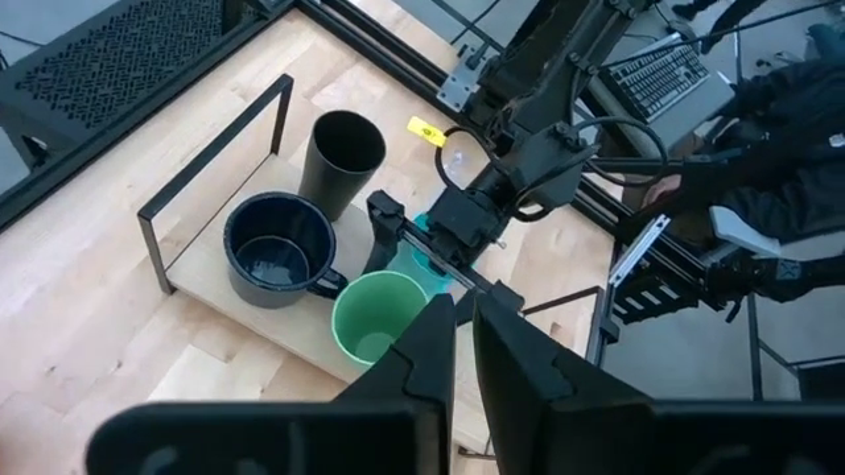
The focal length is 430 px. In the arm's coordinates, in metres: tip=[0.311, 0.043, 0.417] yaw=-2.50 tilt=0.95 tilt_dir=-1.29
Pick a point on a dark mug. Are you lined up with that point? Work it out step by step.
Dark mug: pixel (280, 244)
Spot straight below the gripper: (255, 440)
Error right in the image: about -0.016 m (measured parallel to the ground, though from here the point appears right of the landing spot)
Error up in the image: about 0.201 m
Image right, in the arm's axes = (cos(yaw), sin(yaw)) = (cos(-2.50), sin(-2.50)) = (-0.801, -0.598)
Image up, in the arm's axes = (-sin(yaw), cos(yaw)) = (0.598, -0.801)
Move = error right * image right + error up * image up = -0.016 * (-0.801, -0.598) + 0.201 * (0.598, -0.801) = (0.133, -0.151) m
New position = tip + move = (0.311, 0.043) + (0.133, -0.151) = (0.444, -0.108) m
Length of the move = sqrt(0.133^2 + (-0.151)^2) = 0.201 m
Lined up (within 0.02 m)? 0.201 >= 0.02, so no
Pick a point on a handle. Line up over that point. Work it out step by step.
Handle: pixel (333, 276)
Spot straight below the gripper: (255, 440)
Error right in the image: about 0.035 m
Error up in the image: about 0.145 m
Image right, in the arm's axes = (cos(yaw), sin(yaw)) = (cos(-2.50), sin(-2.50)) = (-0.801, -0.598)
Image up, in the arm's axes = (-sin(yaw), cos(yaw)) = (0.598, -0.801)
Move = error right * image right + error up * image up = 0.035 * (-0.801, -0.598) + 0.145 * (0.598, -0.801) = (0.059, -0.137) m
New position = tip + move = (0.311, 0.043) + (0.059, -0.137) = (0.370, -0.094) m
Length of the move = sqrt(0.059^2 + (-0.137)^2) = 0.149 m
Lined up to begin with (within 0.02 m)? 0.149 >= 0.02, so no
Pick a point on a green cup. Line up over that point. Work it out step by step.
Green cup: pixel (379, 302)
Spot straight below the gripper: (255, 440)
Error right in the image: about 0.084 m
Error up in the image: about 0.124 m
Image right, in the arm's axes = (cos(yaw), sin(yaw)) = (cos(-2.50), sin(-2.50)) = (-0.801, -0.598)
Image up, in the arm's axes = (-sin(yaw), cos(yaw)) = (0.598, -0.801)
Move = error right * image right + error up * image up = 0.084 * (-0.801, -0.598) + 0.124 * (0.598, -0.801) = (0.007, -0.150) m
New position = tip + move = (0.311, 0.043) + (0.007, -0.150) = (0.318, -0.107) m
Length of the move = sqrt(0.007^2 + (-0.150)^2) = 0.150 m
Lined up to begin with (within 0.02 m)? 0.150 >= 0.02, so no
